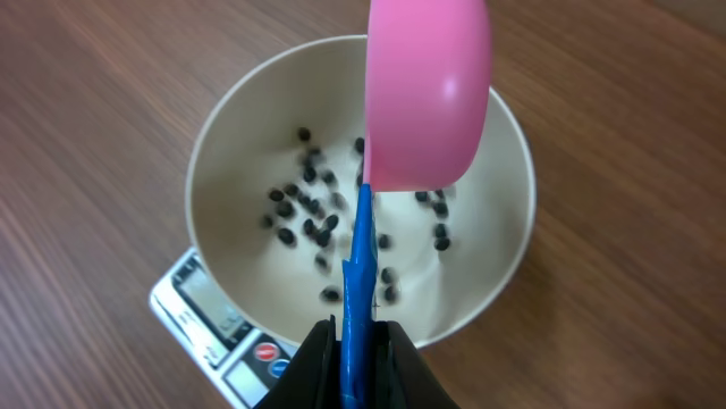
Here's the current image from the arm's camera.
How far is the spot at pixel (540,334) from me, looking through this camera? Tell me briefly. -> In camera coordinates, the spot at pixel (540,334) has a depth of 9.6 inches.
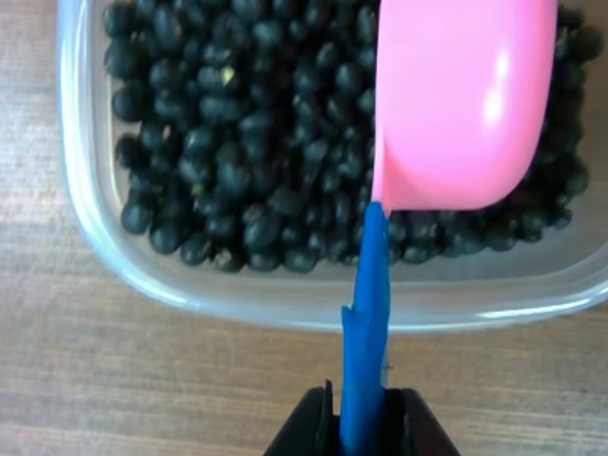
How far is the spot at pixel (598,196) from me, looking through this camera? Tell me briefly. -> In camera coordinates, the spot at pixel (598,196) has a depth of 7.2 inches.
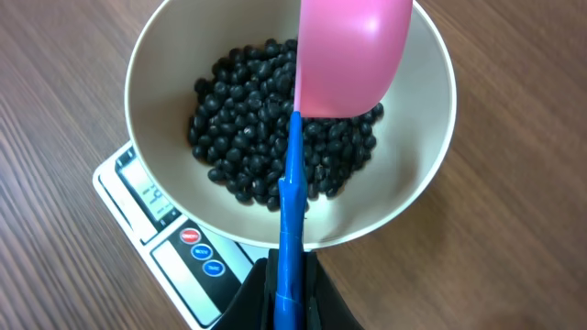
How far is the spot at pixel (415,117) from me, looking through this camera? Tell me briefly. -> In camera coordinates, the spot at pixel (415,117) has a depth of 6.9 inches.
